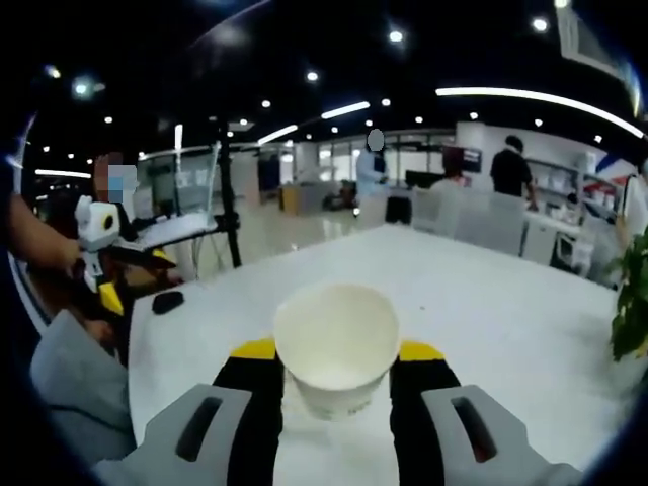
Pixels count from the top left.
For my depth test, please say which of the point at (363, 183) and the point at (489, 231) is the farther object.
The point at (363, 183).
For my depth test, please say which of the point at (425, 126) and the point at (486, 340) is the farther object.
The point at (425, 126).
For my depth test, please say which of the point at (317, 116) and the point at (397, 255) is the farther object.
The point at (317, 116).
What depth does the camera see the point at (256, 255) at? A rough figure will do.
~3.1m.
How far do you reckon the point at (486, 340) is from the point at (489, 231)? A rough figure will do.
~0.7m.
